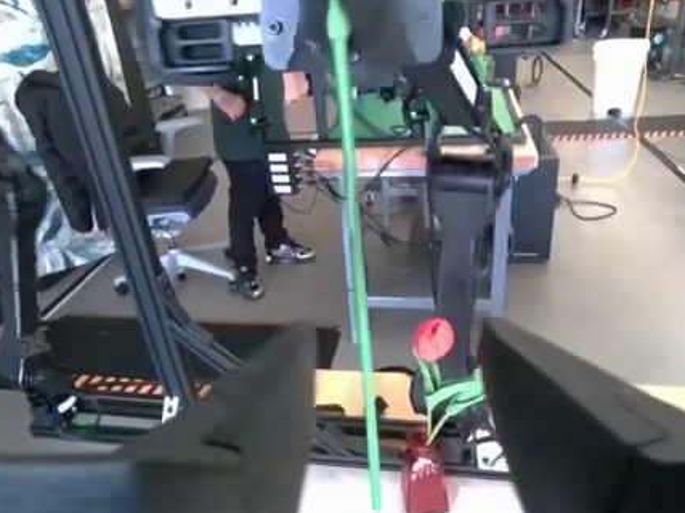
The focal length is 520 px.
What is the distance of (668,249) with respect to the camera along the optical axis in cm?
268.9

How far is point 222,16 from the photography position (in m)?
0.229

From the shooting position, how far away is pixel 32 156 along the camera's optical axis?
2.650 meters

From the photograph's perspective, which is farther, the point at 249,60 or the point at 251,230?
the point at 251,230

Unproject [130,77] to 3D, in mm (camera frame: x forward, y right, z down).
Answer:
(3358, -1375, -1163)

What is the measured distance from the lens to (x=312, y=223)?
3265 millimetres

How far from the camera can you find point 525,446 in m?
0.084

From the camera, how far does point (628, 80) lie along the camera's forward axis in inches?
168.35

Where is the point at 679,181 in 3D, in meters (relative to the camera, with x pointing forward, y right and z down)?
(3.398, 2.208, -0.489)

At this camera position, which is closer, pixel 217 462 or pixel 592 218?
pixel 217 462

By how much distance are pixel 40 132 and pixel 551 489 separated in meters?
2.625

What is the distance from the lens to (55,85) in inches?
86.90

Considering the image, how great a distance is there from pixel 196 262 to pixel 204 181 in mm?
445

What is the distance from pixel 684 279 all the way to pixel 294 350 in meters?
2.848

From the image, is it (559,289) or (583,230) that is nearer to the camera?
(559,289)

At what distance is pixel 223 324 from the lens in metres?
2.411

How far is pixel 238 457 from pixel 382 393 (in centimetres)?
77.5
